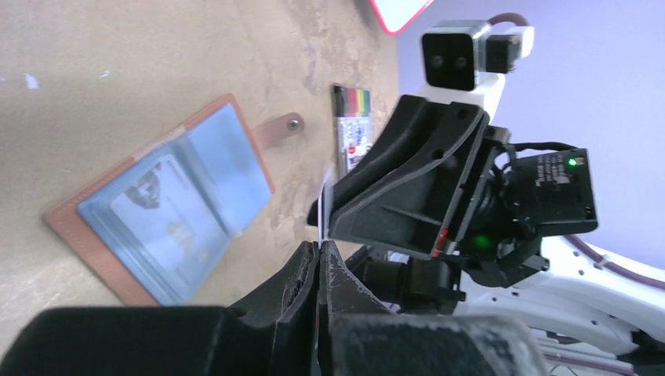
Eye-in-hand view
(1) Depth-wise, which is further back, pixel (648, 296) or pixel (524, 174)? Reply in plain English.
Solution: Pixel (648, 296), I'd say.
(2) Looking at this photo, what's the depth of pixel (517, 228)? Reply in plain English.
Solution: The depth is 29.1 cm.
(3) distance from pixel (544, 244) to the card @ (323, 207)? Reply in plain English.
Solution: That's roughly 25.9 cm.
